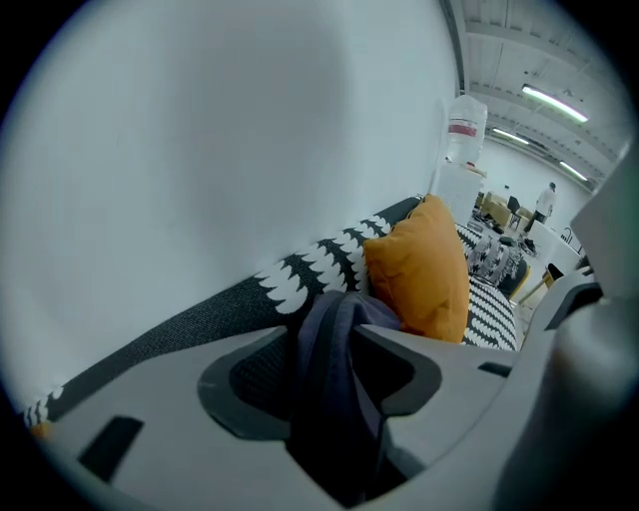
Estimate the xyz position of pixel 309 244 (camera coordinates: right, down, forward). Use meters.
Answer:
(-0.021, -0.018, 0.243)

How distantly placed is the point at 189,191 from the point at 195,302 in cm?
12.1

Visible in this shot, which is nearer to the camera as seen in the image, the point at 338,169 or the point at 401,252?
the point at 401,252

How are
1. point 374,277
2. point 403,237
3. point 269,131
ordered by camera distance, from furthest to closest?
point 374,277
point 403,237
point 269,131

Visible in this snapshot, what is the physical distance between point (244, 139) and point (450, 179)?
4.102 feet

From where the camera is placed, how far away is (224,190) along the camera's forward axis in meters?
0.12

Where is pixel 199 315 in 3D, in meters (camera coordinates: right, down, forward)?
(-0.135, 0.067, 0.132)

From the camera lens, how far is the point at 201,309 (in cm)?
13.6

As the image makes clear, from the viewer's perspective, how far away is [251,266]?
18.0 centimetres

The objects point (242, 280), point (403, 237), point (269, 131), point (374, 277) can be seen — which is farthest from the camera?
point (374, 277)

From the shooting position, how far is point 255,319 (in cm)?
15.1

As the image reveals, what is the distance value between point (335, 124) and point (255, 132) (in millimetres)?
125

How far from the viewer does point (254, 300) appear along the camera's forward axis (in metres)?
0.16

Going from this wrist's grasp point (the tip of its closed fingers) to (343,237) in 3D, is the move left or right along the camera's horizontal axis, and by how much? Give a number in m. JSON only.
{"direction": "right", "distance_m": 0.031}

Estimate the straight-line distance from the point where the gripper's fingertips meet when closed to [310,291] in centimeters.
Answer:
8.5

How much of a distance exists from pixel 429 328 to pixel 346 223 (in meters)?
0.25

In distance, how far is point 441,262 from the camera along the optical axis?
195mm

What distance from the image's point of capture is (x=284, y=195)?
0.17m

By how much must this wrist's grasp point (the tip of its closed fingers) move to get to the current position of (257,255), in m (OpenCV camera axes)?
(-0.090, -0.052, 0.071)

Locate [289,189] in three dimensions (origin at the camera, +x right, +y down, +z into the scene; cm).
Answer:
(-4.1, -8.1, 17.5)

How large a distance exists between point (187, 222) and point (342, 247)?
0.21 m

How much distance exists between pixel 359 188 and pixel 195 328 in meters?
0.34

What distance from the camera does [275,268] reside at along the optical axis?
0.631 ft

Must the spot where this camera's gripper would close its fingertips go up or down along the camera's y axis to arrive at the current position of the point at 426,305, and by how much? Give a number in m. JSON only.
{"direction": "down", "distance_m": 0.024}

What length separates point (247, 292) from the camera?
0.16 metres

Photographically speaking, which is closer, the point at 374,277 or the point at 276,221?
the point at 276,221

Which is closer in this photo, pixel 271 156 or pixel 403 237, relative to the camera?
pixel 271 156
